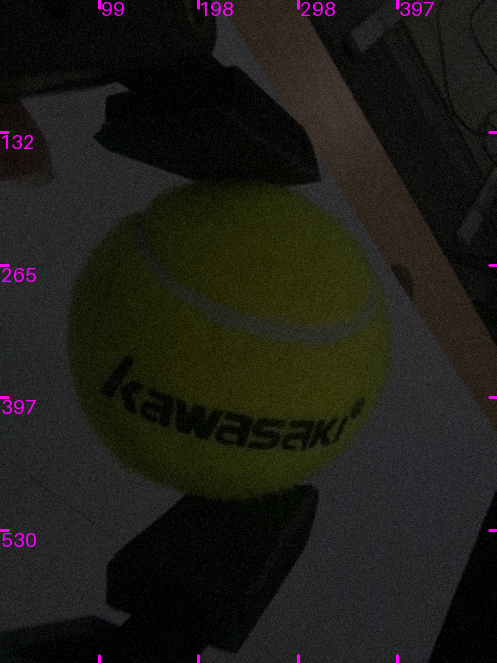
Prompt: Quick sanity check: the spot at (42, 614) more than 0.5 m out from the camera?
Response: No

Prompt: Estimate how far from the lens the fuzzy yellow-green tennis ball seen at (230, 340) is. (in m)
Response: 0.08 m

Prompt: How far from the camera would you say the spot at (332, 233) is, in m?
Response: 0.10 m

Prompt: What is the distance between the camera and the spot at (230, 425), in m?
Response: 0.08 m

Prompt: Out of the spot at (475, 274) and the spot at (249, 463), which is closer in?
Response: The spot at (249, 463)

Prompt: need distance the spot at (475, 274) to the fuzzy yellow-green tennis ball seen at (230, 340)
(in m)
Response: 1.97 m

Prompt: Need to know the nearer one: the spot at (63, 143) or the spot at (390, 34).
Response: The spot at (63, 143)

